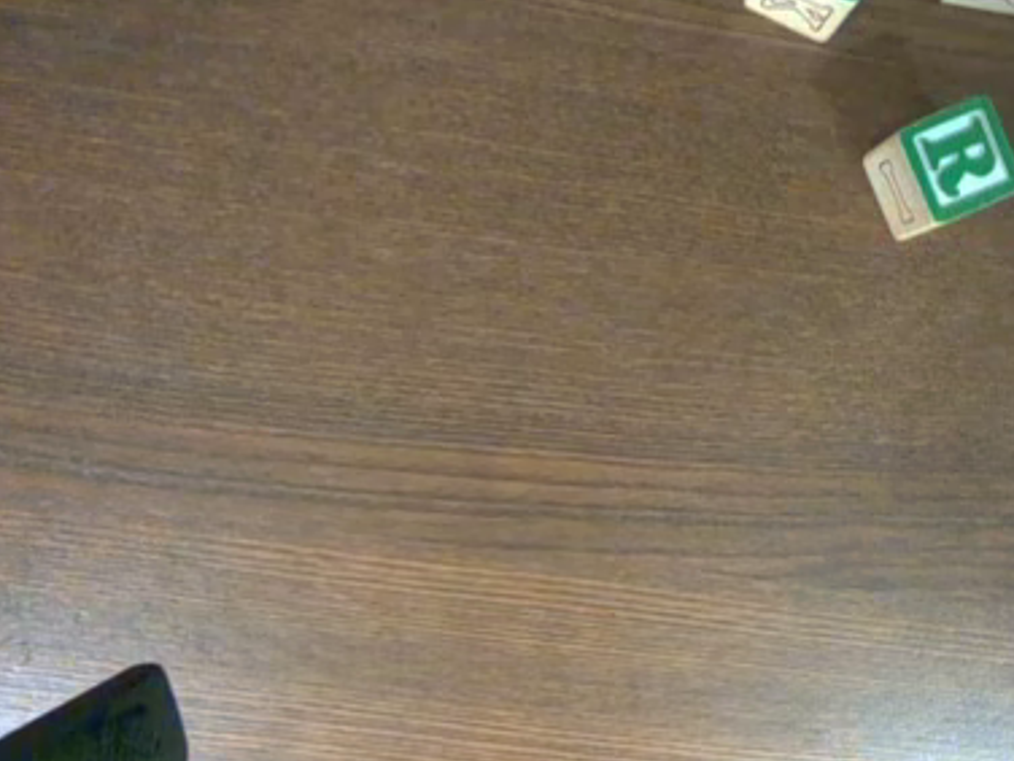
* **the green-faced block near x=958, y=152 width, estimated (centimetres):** 2.9
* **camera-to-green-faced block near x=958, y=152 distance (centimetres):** 25.2
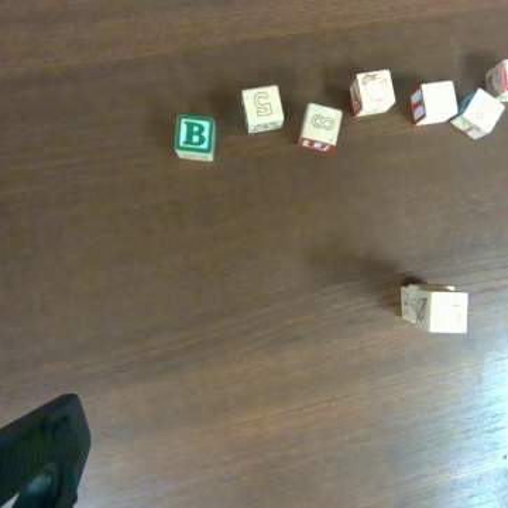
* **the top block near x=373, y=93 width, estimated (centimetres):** 3.6
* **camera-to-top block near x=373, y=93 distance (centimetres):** 39.9
